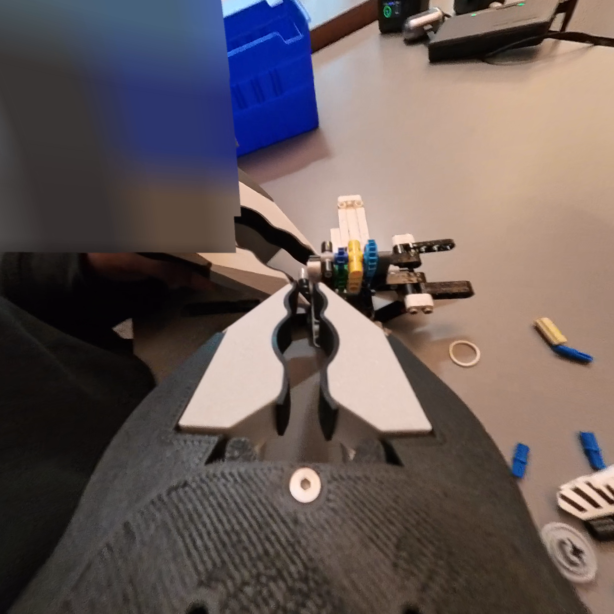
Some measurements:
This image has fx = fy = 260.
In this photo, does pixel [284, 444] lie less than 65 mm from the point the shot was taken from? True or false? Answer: False
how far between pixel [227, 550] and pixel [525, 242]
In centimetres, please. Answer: 24.5 cm
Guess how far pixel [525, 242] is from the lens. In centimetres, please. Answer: 19.0 cm
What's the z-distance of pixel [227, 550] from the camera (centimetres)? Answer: 4.2 cm
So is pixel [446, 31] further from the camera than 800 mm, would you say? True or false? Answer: False
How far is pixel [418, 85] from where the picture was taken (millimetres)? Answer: 342 mm
